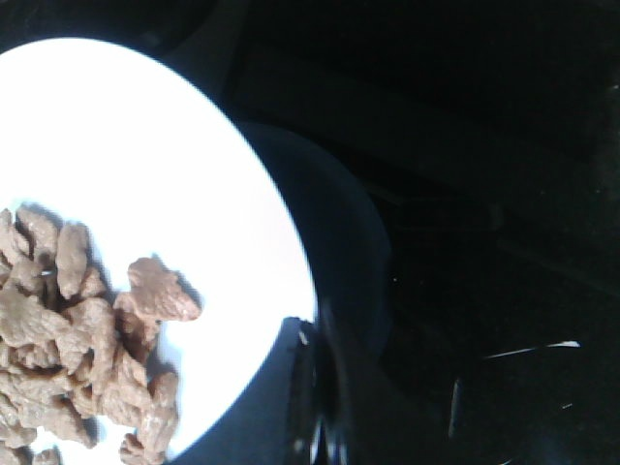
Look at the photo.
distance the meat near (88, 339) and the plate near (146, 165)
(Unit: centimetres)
6
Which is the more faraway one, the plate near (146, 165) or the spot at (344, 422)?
plate near (146, 165)
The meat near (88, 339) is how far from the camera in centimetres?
16
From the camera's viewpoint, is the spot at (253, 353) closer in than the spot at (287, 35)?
Yes
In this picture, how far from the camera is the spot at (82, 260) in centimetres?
17
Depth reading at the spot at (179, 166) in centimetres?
14
